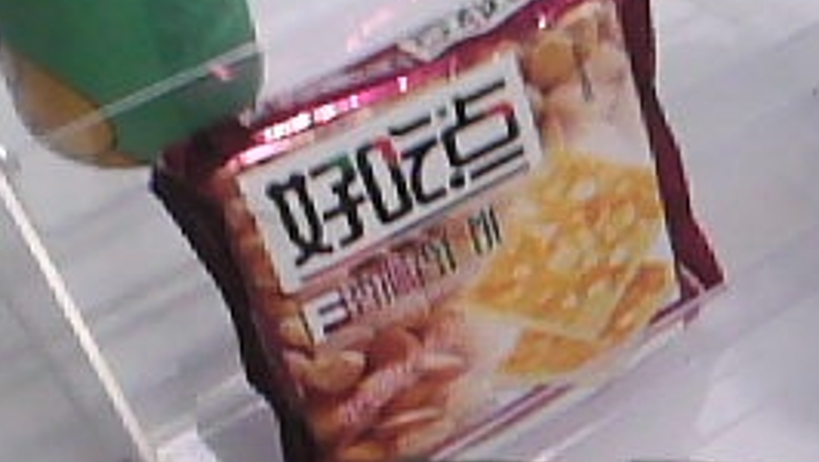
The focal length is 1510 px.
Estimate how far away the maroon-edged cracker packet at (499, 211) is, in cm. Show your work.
Physical size ≈ 13.7 cm
Opposite edges: (238, 336), (669, 130)
Apparent size = √((669 - 238)² + (336 - 130)²) = 478 px
Distance from the camera = focal length × physical size / apparent size = 1510 × 13.7 / 478 = 43.3 cm
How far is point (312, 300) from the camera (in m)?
0.382
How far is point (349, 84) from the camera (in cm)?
38.3
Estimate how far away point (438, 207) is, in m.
0.393
